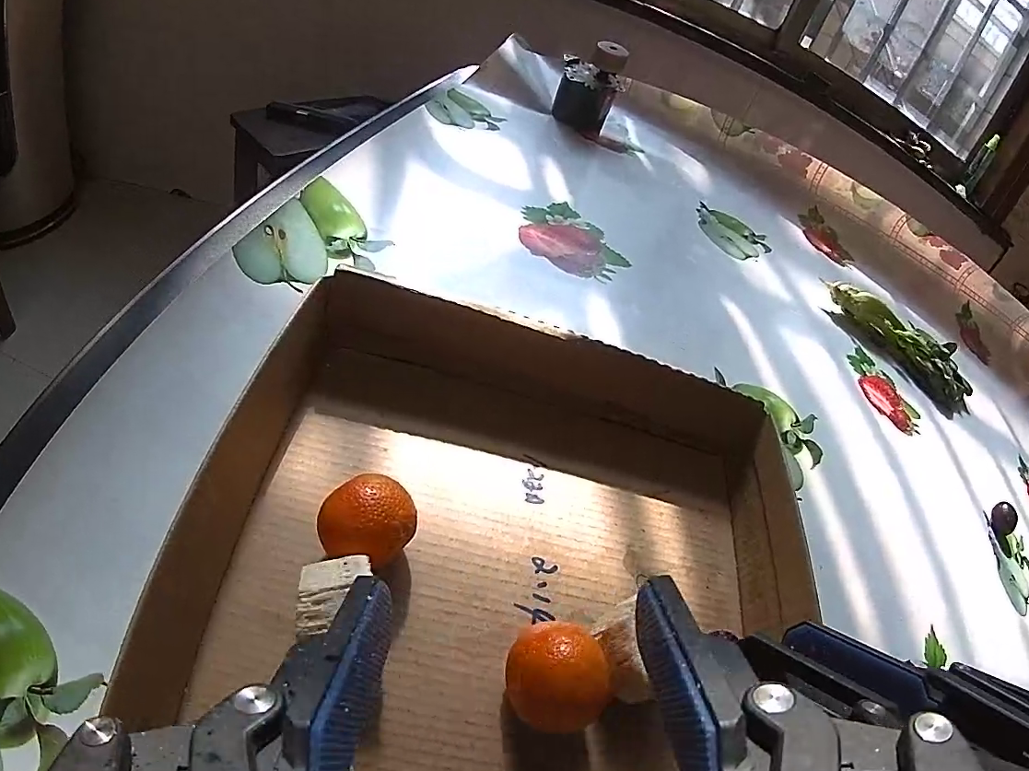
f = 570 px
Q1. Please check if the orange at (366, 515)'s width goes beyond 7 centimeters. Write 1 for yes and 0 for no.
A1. 0

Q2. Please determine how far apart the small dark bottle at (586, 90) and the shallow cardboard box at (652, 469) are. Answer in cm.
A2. 41.1 centimeters

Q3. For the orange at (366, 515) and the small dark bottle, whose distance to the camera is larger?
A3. The small dark bottle

